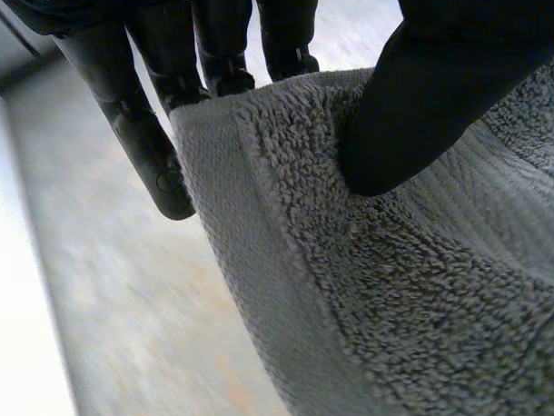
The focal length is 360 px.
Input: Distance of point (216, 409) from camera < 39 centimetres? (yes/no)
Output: No
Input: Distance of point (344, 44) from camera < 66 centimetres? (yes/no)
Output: No
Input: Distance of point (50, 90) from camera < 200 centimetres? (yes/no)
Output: Yes
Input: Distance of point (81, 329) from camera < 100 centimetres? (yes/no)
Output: Yes
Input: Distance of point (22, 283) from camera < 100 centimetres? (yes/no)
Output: Yes
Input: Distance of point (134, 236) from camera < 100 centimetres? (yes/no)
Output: Yes
